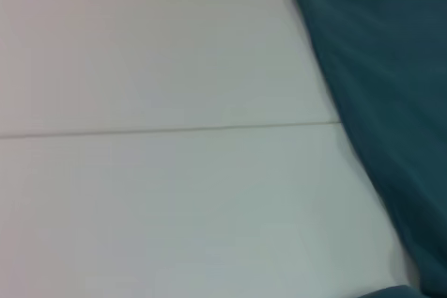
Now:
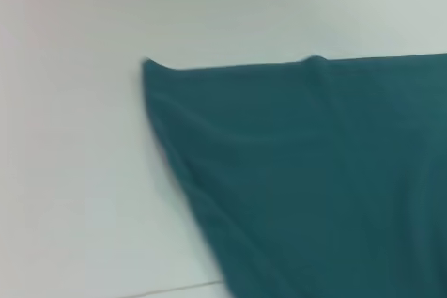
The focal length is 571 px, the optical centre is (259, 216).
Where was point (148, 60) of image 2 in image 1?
out of view
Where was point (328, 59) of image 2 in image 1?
out of view
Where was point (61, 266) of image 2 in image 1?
[223, 91]
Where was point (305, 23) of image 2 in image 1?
out of view
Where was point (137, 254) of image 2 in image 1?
[302, 88]
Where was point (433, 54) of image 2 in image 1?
out of view
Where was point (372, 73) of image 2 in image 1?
out of view
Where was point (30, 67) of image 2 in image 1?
out of view
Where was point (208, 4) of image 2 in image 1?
out of view
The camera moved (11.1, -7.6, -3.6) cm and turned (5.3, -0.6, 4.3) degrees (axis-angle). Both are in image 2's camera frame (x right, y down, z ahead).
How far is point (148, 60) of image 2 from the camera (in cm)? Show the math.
In image 1: out of view, so can't triangulate
Depth by eye ≈ 59.8 cm
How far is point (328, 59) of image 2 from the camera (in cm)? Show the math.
In image 1: out of view, so can't triangulate
Depth by eye ≈ 63.0 cm
